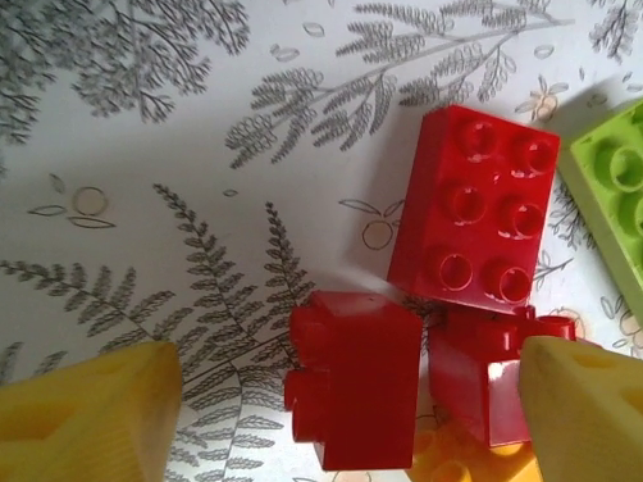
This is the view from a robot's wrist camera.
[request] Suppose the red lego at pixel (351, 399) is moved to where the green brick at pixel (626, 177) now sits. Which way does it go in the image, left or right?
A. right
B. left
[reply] A.
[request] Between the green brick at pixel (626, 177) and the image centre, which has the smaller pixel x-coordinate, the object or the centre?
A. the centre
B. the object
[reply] A.
